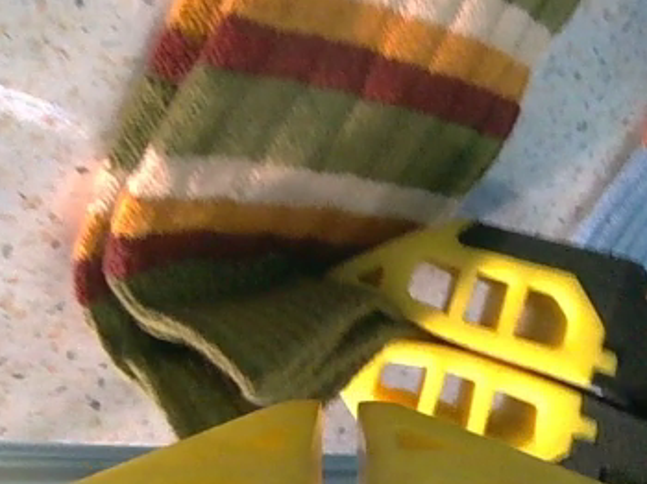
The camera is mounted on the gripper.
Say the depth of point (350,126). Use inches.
5.7 inches
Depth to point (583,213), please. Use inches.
9.4 inches
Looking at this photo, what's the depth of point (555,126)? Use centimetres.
20.1 centimetres
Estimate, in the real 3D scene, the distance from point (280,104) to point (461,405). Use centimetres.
7.4 centimetres
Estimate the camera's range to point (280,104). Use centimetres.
13.4 centimetres
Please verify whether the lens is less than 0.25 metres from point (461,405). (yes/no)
Yes
